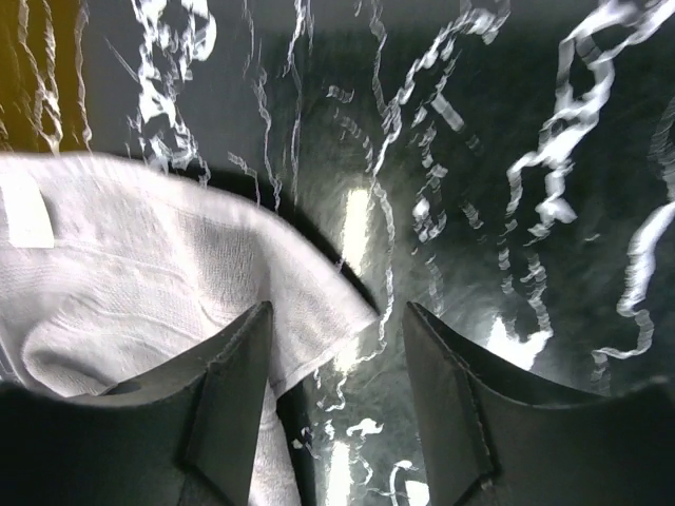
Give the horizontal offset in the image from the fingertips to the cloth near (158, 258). Roughly 11.9 centimetres left.
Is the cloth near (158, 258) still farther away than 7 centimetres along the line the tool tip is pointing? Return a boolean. True
